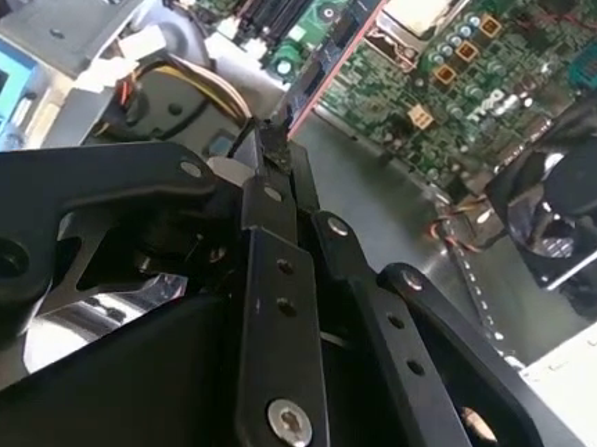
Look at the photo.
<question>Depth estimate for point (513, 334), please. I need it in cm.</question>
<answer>29.6 cm</answer>
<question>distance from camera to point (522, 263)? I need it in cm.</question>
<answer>31.8 cm</answer>
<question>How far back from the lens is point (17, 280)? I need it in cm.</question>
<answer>6.6 cm</answer>
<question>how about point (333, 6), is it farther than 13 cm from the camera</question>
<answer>yes</answer>
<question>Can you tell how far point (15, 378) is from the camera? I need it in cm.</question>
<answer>6.6 cm</answer>
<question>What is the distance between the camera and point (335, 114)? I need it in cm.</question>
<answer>36.7 cm</answer>
